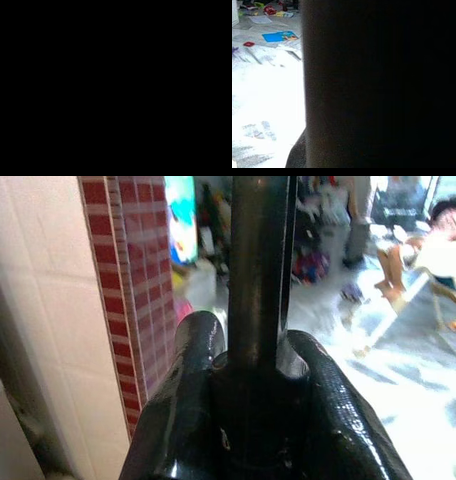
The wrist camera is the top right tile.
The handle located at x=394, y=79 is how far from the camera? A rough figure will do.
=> 6 cm.
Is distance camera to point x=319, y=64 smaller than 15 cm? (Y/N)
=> Y.
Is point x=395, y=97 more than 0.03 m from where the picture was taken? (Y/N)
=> Y.
